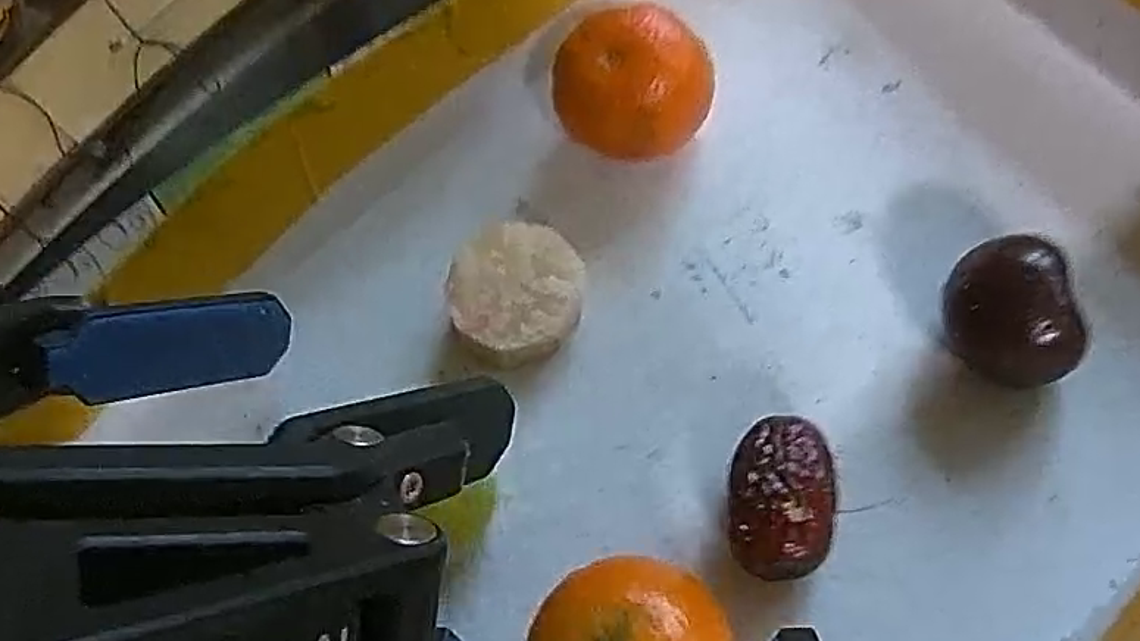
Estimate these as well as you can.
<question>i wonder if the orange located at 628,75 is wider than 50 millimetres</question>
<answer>no</answer>
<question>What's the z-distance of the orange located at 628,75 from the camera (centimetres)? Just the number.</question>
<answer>18.2</answer>
